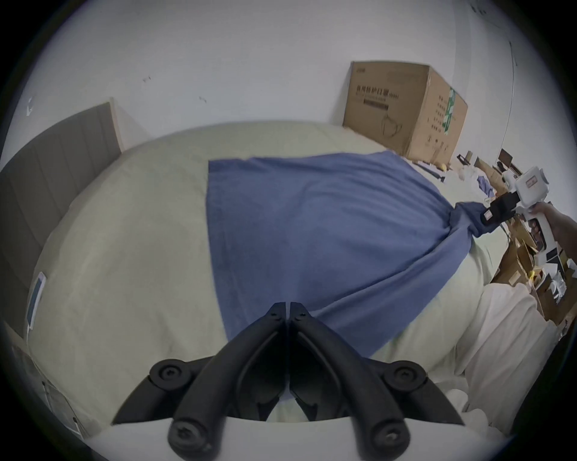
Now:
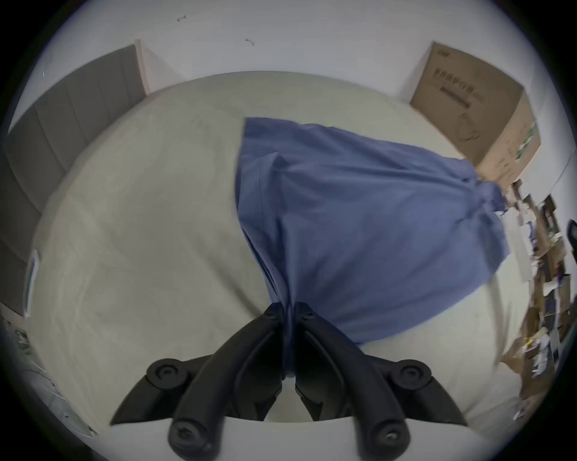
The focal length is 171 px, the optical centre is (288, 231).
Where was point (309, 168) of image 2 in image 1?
[252, 181]
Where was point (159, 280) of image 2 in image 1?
[165, 249]
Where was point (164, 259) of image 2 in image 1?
[168, 238]
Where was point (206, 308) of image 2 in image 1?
[196, 254]
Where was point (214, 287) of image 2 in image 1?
[201, 243]
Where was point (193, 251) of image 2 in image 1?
[186, 230]
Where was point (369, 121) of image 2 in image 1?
[298, 146]
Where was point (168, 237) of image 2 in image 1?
[169, 228]
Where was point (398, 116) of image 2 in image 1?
[326, 137]
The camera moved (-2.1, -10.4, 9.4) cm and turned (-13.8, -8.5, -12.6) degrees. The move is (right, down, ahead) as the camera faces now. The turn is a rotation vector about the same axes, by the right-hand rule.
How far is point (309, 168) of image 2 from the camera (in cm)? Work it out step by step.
Same point in image 1: (252, 181)
Lens distortion: small
Without the rotation = (252, 181) rotated by (13.8, 8.5, 12.6) degrees = (293, 129)
Parallax in y = 129 - 168 = -39 px
Pixels from centre = 129 - 231 = -102 px
Depth = (focal length · move down - pixels from centre · move ahead) / parallax = (171 · (-10.4) - (-102) · 9.4) / (-39) = (-1778.4 - (-958.8)) / (-39) = -819.6 / (-39) = 21.0 cm
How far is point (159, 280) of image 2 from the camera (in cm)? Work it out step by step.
Same point in image 1: (165, 249)
Lens distortion: too large to triangulate
Depth ≈ 12.2 cm
